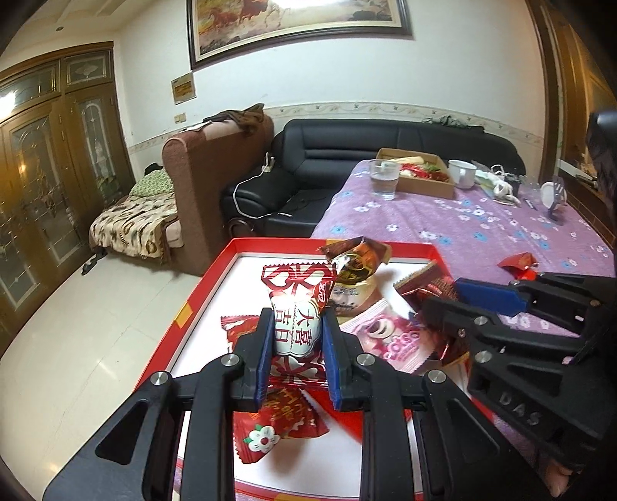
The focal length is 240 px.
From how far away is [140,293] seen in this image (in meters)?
1.389

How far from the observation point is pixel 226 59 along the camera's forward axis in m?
1.474

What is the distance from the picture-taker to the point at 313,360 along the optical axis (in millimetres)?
102

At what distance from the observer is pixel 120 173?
7.385 ft

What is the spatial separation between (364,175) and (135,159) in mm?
3053

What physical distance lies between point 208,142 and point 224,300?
43.94 inches

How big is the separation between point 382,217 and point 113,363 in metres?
1.441

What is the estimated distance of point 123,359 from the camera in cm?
94.4

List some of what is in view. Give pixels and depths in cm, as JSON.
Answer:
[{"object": "red-and-white candy packet", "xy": [297, 323], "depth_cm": 10.4}, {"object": "red tray", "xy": [201, 296], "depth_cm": 22.7}]

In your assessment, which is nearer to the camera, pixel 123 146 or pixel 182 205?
pixel 182 205

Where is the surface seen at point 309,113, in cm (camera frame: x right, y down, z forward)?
(9.5, -107.8, 161.8)

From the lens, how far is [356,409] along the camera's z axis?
6.3cm

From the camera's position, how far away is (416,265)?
0.870 feet

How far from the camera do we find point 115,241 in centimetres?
158.3

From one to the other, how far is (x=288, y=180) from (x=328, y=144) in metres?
0.372

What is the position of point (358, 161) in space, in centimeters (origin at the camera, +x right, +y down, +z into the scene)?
(39.9, -58.9, 142.6)

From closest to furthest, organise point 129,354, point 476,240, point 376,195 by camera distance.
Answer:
1. point 476,240
2. point 376,195
3. point 129,354

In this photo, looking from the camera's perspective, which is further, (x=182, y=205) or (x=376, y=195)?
(x=182, y=205)
